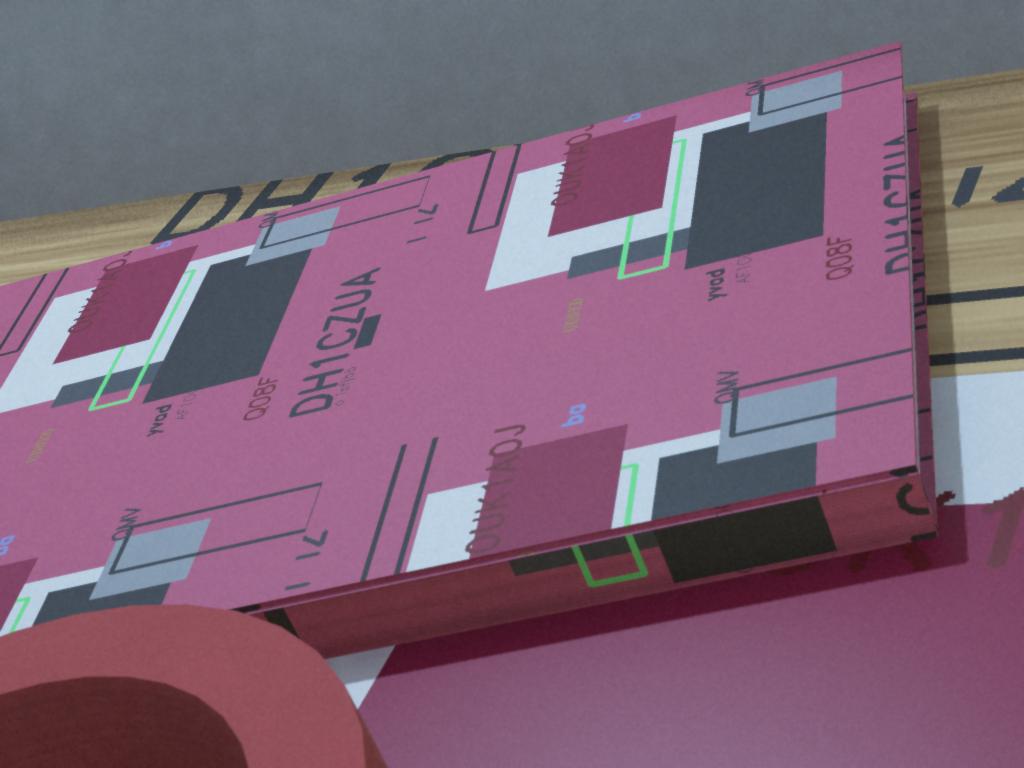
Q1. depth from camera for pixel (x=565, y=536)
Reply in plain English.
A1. Looking through the camera, pixel (x=565, y=536) is about 31.4 centimetres away.

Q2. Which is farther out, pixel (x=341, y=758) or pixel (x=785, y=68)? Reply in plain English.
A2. Of pixel (x=341, y=758) and pixel (x=785, y=68), the one with the larger depth is pixel (x=785, y=68).

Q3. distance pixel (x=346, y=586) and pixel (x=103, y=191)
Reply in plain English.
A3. The segment joining pixel (x=346, y=586) and pixel (x=103, y=191) has a length of 54.4 centimetres.

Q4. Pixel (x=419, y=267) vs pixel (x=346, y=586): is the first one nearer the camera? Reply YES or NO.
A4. NO

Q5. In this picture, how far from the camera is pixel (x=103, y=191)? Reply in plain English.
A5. From the look of it, pixel (x=103, y=191) is 84.0 centimetres from the camera.

